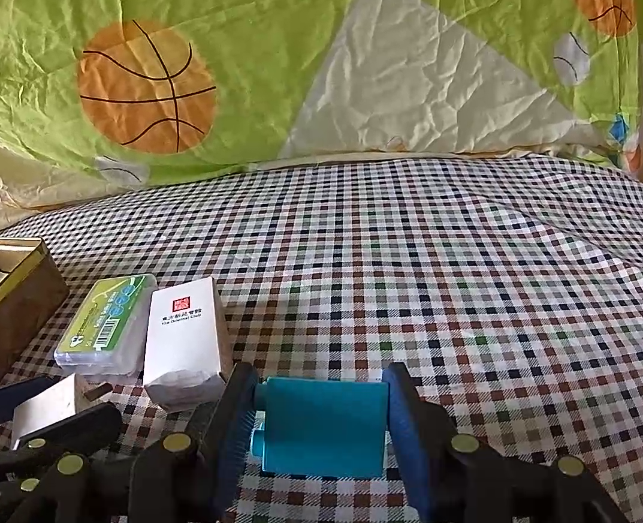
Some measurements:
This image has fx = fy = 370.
Using depth, how far is the surface at (168, 335) from the surface at (254, 519)?
Answer: 10.3 cm.
Using depth, how far is the surface at (473, 231) from the surface at (354, 18)?
Answer: 23.1 cm.
Using depth, how far is the surface at (408, 517) from the surface at (490, 144)?
Answer: 39.0 cm.
I want the one farther from the camera, the surface at (408, 517) or the surface at (473, 231).
Answer: The surface at (473, 231).
Relative to the surface at (354, 18), how far back does the surface at (490, 144) sit?
Answer: 8.0 cm.
What's the distance to the surface at (180, 326) from the camera position?
Answer: 18.4 cm.
